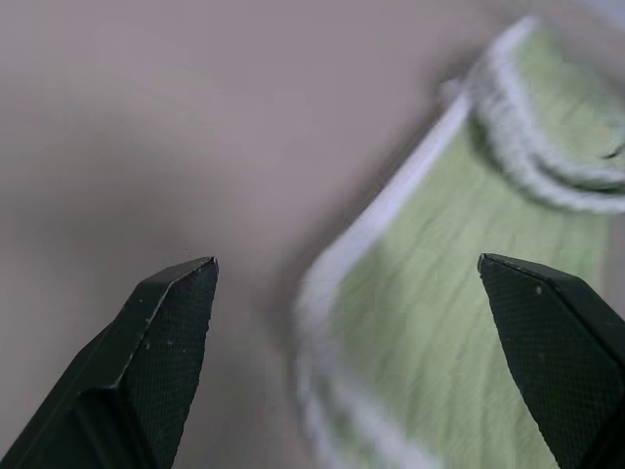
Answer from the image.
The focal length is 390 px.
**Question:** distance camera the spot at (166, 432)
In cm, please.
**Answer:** Depth: 6.8cm.

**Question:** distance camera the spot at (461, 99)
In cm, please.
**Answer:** Depth: 22.5cm.

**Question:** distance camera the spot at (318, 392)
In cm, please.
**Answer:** Depth: 12.3cm.

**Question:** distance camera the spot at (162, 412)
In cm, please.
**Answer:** Depth: 6.8cm.

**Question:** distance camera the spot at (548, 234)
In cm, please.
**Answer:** Depth: 21.2cm.

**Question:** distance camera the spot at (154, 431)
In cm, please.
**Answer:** Depth: 6.4cm.

